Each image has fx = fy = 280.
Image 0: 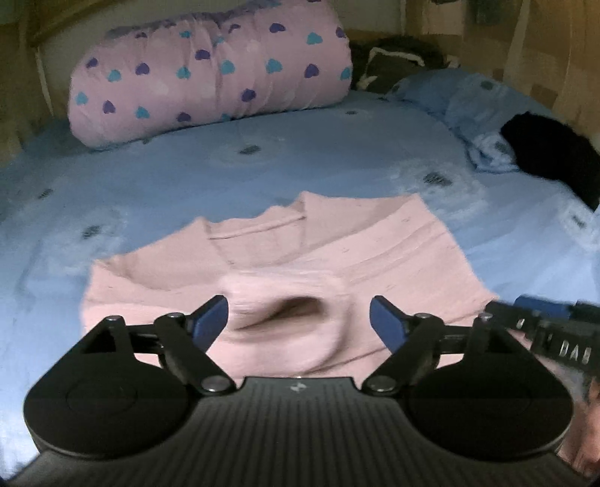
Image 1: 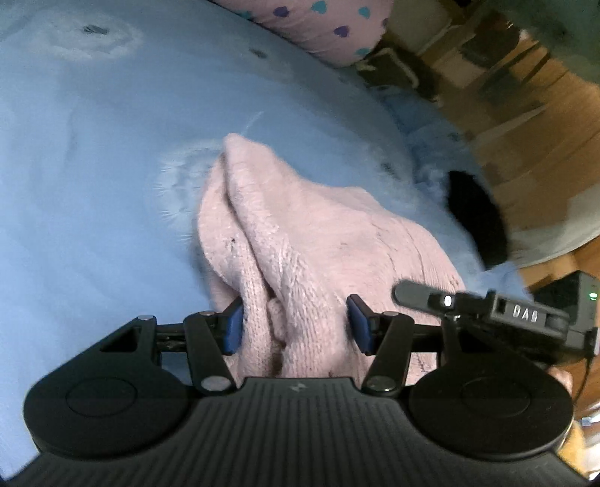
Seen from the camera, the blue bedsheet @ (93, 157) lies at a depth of 17 cm.
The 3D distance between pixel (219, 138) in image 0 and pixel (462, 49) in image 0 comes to 101 cm.
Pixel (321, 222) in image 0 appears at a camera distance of 36 cm.
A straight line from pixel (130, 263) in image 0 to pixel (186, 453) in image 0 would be 34 cm long.
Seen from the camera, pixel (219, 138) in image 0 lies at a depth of 66 cm.
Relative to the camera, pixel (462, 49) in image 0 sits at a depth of 81 cm.
